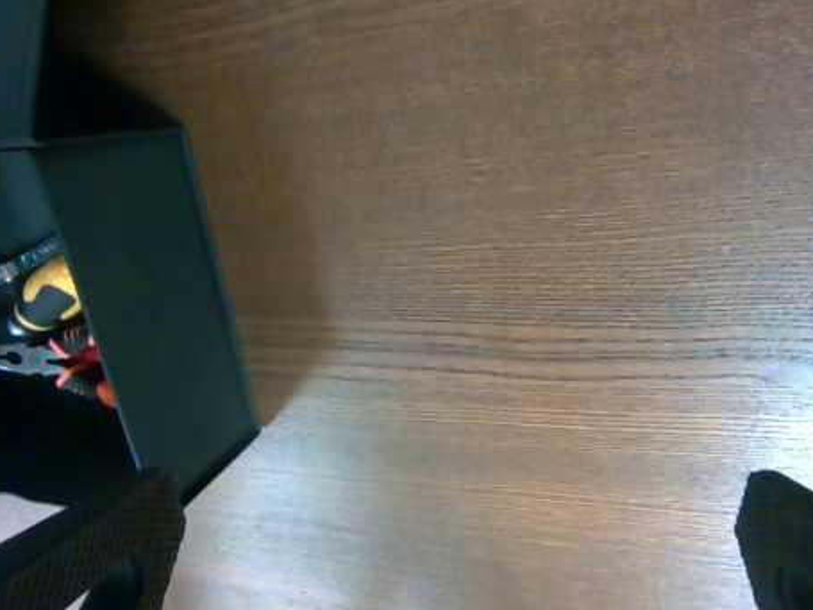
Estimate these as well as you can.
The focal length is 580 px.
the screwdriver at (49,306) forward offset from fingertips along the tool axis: 21.7 centimeters
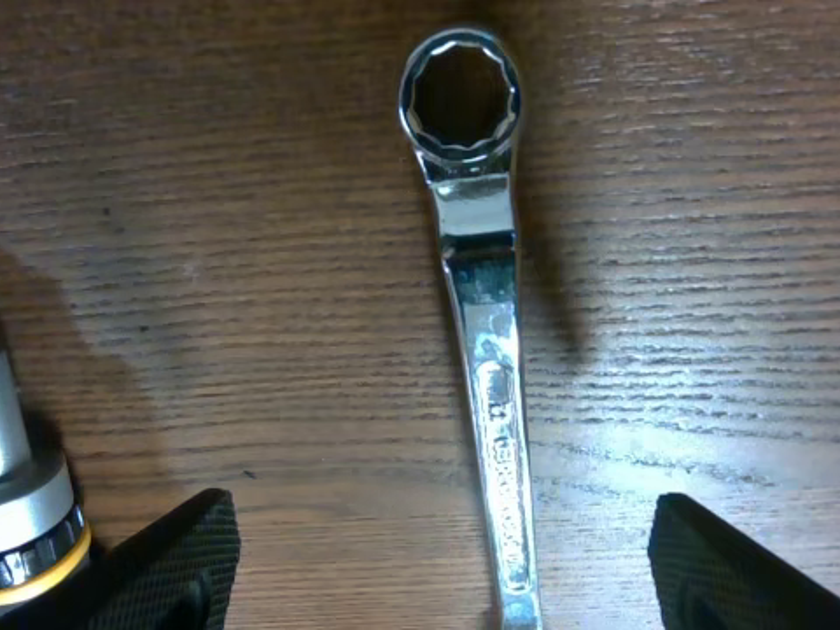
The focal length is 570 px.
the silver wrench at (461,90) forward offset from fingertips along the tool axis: 2.2 centimeters
